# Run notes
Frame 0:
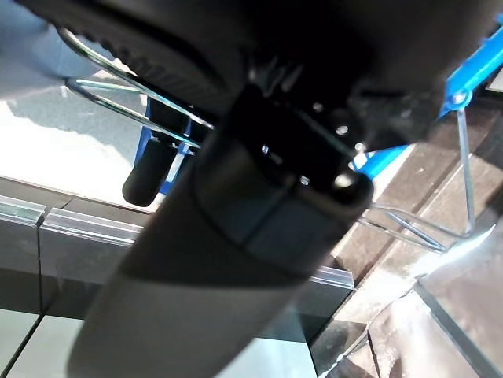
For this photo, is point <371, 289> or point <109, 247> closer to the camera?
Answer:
Point <109, 247>
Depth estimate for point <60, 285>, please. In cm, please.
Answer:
Around 57.5 cm
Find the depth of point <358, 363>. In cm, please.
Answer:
Around 83.1 cm
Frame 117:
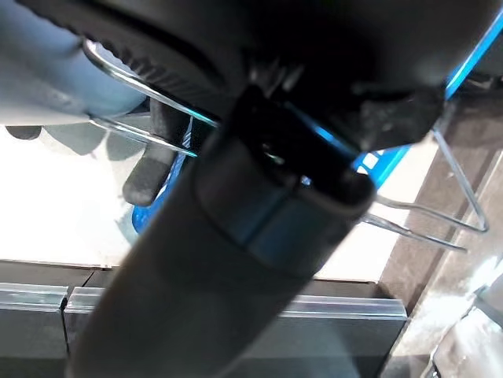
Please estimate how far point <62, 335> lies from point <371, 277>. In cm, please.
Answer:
Around 83.9 cm
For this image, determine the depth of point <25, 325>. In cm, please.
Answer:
Around 46.6 cm
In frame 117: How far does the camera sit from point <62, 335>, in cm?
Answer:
Around 49.0 cm
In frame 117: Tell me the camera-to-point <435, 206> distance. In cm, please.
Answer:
Around 60.6 cm
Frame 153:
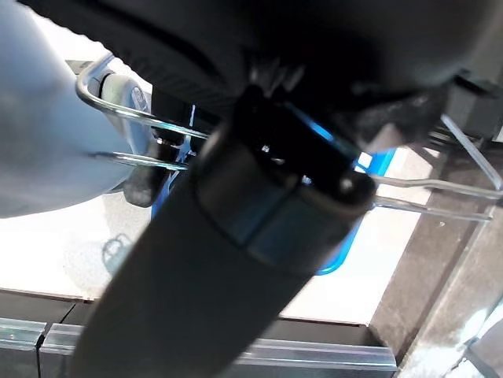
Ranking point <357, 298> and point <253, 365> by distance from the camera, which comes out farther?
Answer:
Point <357, 298>
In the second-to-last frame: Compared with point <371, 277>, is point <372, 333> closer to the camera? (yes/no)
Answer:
Yes
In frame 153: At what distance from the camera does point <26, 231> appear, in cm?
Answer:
Around 51.2 cm
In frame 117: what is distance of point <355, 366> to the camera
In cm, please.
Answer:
Around 68.2 cm
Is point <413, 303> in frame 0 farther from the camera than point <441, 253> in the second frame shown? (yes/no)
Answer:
Yes
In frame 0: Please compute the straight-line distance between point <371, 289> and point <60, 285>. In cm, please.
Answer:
Around 86.2 cm
